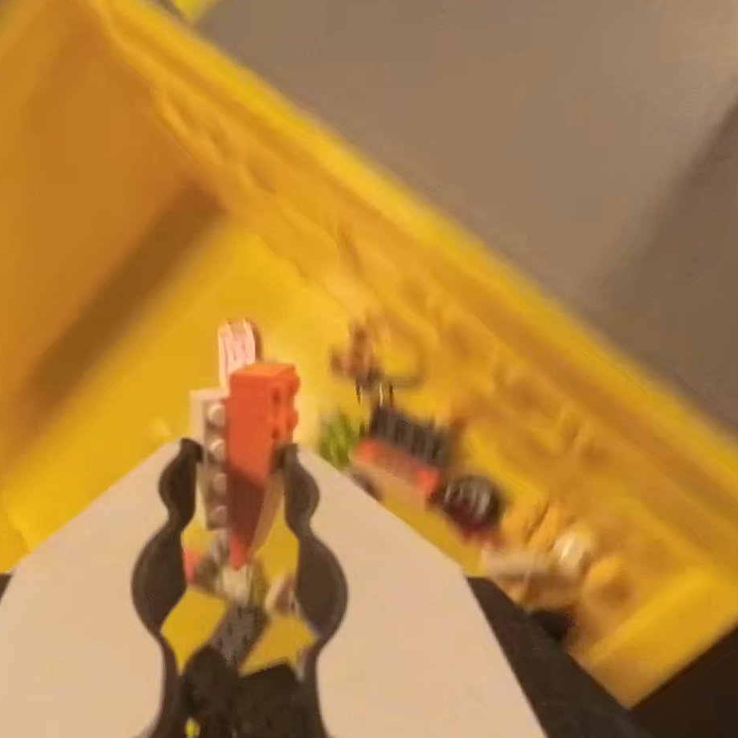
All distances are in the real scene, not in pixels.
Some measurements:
Point (563,224) and point (140,528) are 217 mm apart.
Of point (563,224) and point (484,566), the one in front from the camera's view is point (484,566).
The distance between the lens and point (150,708) is 64 mm.
